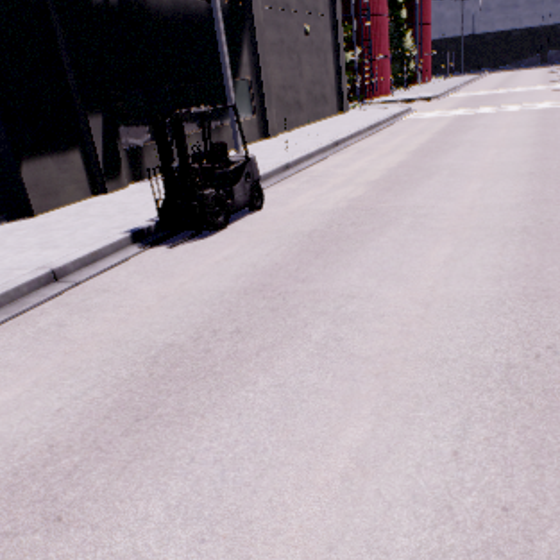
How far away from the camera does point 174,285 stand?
8.89 meters

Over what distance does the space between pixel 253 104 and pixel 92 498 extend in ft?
74.3

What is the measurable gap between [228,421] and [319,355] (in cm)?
141

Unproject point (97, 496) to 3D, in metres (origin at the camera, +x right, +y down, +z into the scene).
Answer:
(-1.35, 1.64, 4.19)

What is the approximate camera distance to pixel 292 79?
1134 inches

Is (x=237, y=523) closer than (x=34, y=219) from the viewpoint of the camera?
Yes

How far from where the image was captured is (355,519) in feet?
11.6

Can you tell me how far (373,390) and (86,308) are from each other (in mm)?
4871

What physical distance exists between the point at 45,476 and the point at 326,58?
3183 centimetres

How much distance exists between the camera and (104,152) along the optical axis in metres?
16.4

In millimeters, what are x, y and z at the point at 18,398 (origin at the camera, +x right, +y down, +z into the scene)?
(-2644, 1249, 5944)

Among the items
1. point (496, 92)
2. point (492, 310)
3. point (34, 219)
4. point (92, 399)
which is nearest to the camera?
point (92, 399)

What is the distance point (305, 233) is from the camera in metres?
10.9

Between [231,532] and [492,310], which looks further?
[492,310]

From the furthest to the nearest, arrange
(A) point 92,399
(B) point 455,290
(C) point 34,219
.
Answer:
(C) point 34,219, (B) point 455,290, (A) point 92,399

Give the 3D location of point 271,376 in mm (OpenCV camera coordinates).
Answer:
(-76, 992, 5641)

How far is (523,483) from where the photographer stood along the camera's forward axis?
11.9 ft

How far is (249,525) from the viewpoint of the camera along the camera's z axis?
365 centimetres

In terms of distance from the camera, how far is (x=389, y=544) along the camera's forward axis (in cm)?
329

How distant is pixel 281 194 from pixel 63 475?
1121 centimetres

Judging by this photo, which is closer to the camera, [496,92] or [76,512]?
[76,512]

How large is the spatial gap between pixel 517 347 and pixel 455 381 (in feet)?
3.06

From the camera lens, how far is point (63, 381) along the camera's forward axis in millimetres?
6168
